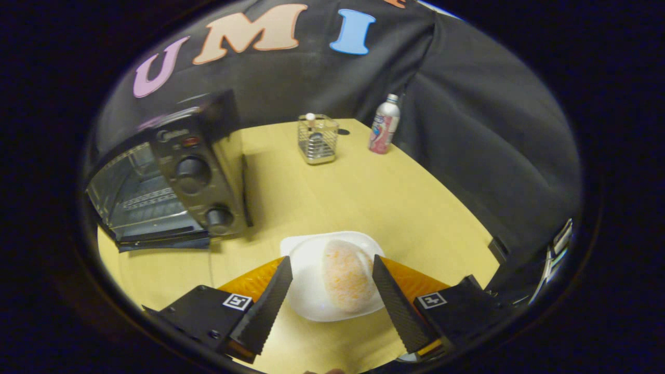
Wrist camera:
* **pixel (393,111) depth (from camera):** 14.9 inches
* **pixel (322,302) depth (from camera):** 6.5 inches
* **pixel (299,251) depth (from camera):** 8.4 inches
